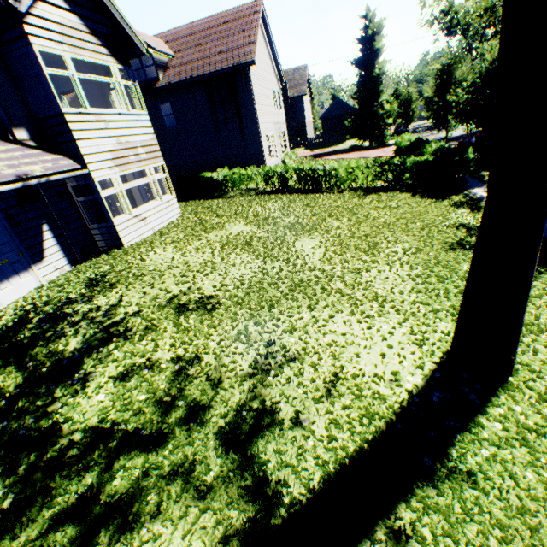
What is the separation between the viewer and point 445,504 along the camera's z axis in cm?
287

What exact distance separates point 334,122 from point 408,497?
4730 cm

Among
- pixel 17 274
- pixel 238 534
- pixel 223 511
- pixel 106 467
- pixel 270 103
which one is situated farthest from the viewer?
pixel 270 103

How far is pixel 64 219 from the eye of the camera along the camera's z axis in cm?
910

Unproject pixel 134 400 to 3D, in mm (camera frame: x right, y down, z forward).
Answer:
(-2117, 1934, 4168)

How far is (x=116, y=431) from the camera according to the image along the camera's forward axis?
3719 mm

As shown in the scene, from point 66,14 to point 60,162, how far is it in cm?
462

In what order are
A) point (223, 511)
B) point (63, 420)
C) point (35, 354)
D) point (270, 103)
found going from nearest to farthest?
point (223, 511), point (63, 420), point (35, 354), point (270, 103)

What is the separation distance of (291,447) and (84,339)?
4.84 m

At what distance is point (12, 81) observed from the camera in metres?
7.87

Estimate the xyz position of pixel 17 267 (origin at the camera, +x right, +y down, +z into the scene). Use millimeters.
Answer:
(-7275, -182, 7773)

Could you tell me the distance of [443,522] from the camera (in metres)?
2.78

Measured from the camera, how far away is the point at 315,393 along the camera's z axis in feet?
13.6

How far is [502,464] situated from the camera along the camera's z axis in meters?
3.18

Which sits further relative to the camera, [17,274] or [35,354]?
[17,274]

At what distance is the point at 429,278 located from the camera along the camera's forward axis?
6.86 meters

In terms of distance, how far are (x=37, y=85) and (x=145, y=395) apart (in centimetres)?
1577

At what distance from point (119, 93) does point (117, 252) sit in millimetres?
7210

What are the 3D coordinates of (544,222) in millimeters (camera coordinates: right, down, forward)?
(3143, -591, 3178)

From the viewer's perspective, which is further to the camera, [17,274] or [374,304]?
[17,274]

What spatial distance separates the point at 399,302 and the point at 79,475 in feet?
20.2

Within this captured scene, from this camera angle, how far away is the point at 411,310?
231 inches

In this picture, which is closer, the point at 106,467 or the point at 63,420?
the point at 106,467
